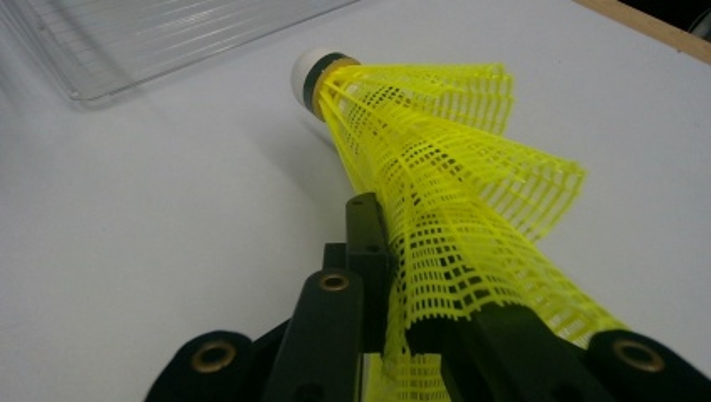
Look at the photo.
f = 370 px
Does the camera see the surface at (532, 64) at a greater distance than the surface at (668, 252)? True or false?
true
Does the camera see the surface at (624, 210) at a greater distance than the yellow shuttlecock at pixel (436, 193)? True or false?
true
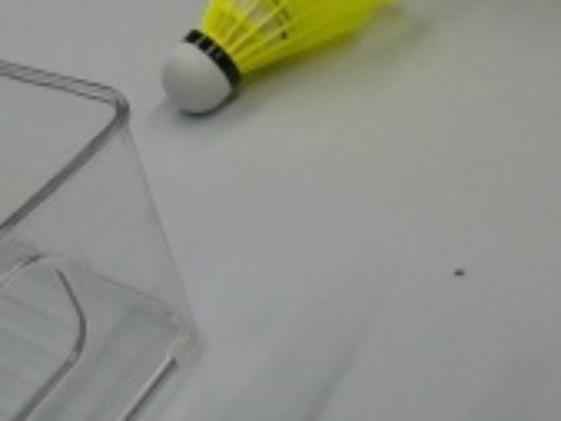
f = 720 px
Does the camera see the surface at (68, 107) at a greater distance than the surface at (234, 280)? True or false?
false
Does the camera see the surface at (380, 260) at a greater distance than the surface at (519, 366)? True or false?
true
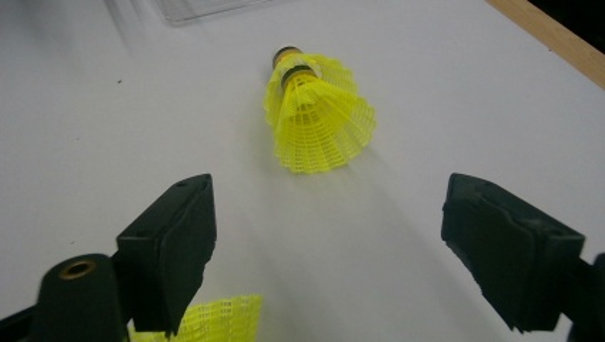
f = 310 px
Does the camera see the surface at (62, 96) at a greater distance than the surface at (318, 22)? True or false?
false
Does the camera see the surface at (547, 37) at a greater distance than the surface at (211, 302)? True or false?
true
